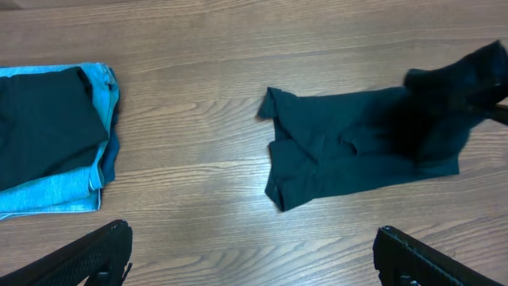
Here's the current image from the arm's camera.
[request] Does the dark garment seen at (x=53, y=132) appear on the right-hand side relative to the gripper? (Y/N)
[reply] N
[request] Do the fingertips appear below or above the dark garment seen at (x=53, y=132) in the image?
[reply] Below
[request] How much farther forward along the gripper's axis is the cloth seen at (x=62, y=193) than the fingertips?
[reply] 257 millimetres
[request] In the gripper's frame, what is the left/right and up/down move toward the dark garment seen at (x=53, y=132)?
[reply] Left by 299 millimetres; down by 80 millimetres
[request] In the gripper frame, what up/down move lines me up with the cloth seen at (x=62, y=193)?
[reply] Down by 177 millimetres
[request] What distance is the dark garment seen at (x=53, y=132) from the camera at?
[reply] 380 millimetres
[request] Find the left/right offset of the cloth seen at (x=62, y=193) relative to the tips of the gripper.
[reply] Left by 305 millimetres
